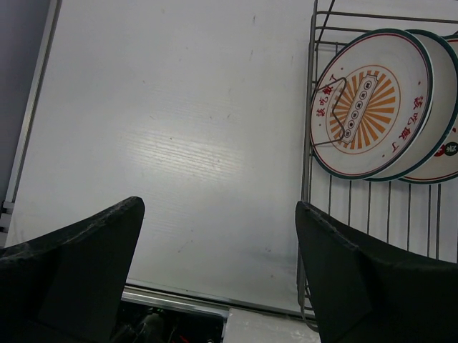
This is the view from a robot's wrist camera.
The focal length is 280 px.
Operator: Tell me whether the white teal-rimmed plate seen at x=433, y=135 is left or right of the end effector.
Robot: right
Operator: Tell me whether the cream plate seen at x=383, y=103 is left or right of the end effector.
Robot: right
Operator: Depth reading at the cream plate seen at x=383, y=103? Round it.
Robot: 32 centimetres
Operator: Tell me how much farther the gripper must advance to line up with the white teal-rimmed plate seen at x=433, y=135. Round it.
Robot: 13 centimetres
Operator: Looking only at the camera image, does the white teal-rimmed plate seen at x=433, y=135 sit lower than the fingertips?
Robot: no
